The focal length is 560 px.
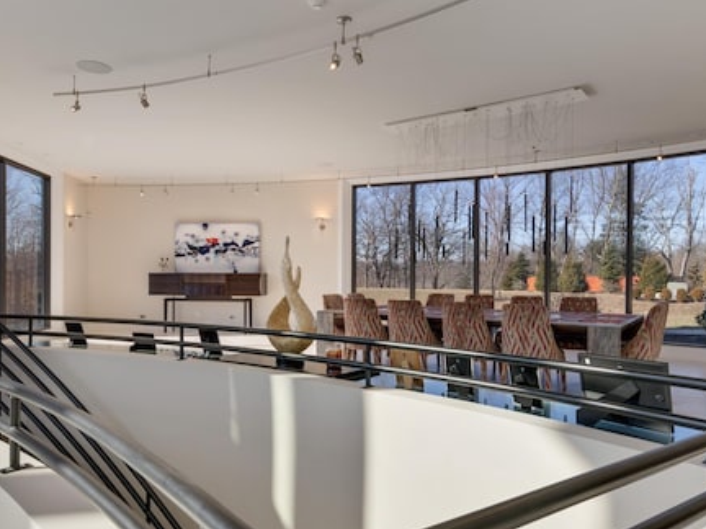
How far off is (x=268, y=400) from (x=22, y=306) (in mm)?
6935

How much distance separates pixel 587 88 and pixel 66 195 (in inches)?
341

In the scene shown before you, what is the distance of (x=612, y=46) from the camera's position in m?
4.40

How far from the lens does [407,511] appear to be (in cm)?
293

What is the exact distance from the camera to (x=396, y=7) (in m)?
3.75

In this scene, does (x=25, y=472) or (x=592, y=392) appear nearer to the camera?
(x=25, y=472)

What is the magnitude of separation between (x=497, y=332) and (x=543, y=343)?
3.08 feet

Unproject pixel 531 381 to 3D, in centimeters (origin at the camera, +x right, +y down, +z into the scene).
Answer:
(110, 72, 345)

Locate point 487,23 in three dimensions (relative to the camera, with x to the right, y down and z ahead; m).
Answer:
(0.94, -1.69, 4.00)

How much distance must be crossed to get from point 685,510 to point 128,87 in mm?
5539

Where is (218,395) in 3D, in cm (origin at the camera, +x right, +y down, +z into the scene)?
(-90, 88, 370)

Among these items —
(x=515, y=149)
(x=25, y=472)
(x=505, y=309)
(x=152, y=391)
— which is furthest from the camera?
(x=515, y=149)

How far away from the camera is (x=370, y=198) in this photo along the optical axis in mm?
10334

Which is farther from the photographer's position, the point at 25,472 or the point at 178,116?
the point at 178,116

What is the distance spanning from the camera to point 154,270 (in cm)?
1093

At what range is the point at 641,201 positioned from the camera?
26.6 ft

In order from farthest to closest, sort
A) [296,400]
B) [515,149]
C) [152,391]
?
[515,149] > [152,391] > [296,400]

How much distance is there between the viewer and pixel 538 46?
4403mm

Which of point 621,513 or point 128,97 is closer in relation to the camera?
point 621,513

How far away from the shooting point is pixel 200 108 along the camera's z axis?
6.00m

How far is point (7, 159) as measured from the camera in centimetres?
810

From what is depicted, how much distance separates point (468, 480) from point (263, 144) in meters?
6.05

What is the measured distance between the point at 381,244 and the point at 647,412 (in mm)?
8368
